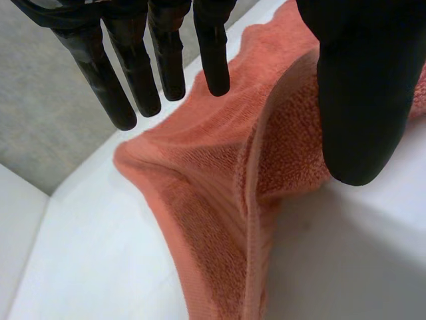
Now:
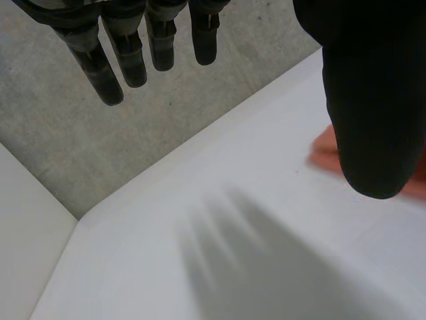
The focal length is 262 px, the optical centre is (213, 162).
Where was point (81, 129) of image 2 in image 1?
[33, 100]
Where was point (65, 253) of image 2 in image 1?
[42, 225]
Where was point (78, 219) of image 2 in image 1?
[49, 195]
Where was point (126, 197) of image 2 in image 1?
[95, 164]
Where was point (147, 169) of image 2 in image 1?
[113, 134]
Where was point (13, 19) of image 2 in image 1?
out of view
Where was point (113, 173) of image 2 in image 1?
[78, 143]
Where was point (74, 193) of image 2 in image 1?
[39, 169]
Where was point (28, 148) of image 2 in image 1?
out of view
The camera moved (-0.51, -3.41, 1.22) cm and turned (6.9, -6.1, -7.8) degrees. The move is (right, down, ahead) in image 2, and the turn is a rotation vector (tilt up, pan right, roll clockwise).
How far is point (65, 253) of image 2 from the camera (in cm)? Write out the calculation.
Match in image 1: (42, 225)
Lens distortion: small
Corrected for the turn = (42, 225) rotated by (-6.9, 6.1, 7.8) degrees = (66, 233)
Disparity in y = 233 - 253 = -20 px
Pixels from centre = 233 - 162 = 71 px
Depth = (focal length * move down - pixels from centre * move ahead) / disparity = (262 * (-3.41) - 71 * 1.22) / (-20) = (-893.42 - 86.62) / (-20) = -980.04 / (-20) = 49.0 cm
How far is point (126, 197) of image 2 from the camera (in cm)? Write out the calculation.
Match in image 1: (95, 164)
Lens distortion: small
Corrected for the turn = (95, 164) rotated by (-6.9, 6.1, 7.8) degrees = (125, 181)
Disparity in y = 181 - 197 = -16 px
Pixels from centre = 181 - 162 = 19 px
Depth = (focal length * move down - pixels from centre * move ahead) / disparity = (262 * (-3.41) - 19 * 1.22) / (-16) = (-893.42 - 23.18) / (-16) = -916.6 / (-16) = 57.3 cm
